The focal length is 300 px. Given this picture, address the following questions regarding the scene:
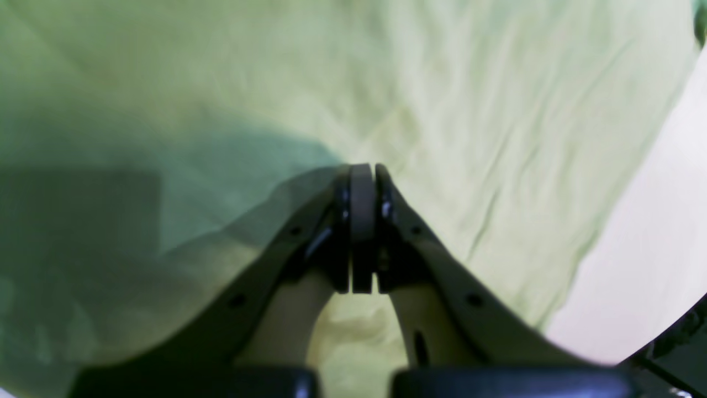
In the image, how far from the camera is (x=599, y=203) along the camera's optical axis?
0.700 ft

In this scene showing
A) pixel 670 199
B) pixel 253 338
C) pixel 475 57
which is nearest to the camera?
pixel 253 338

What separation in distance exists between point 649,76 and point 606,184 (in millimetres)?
77

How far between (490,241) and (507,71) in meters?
0.10

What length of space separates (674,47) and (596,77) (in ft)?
0.27

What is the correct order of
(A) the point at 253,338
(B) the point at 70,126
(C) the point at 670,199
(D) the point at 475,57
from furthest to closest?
(C) the point at 670,199, (D) the point at 475,57, (B) the point at 70,126, (A) the point at 253,338

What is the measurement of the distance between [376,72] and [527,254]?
6.02 inches

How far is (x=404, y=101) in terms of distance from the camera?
0.14 m

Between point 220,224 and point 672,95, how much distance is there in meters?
0.31

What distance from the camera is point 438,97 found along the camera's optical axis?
0.15 meters

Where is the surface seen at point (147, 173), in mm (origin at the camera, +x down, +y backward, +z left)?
(-11, -111, 79)

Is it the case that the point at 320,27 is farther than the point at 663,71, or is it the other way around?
the point at 663,71

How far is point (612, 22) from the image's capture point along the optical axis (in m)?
0.18

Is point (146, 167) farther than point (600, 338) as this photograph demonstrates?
No

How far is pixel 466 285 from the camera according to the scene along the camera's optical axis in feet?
0.21

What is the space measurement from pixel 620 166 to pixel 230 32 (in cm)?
25.8

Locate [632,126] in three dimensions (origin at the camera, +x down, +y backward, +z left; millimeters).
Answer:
(-53, -206, -190)

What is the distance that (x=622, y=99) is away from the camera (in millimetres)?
196

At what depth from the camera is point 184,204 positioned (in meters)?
0.12

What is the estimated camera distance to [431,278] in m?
0.07

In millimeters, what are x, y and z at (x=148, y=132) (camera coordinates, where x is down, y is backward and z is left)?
(-25, -109, 77)

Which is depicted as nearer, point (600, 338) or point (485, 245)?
point (485, 245)

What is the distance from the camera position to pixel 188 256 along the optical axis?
123 millimetres
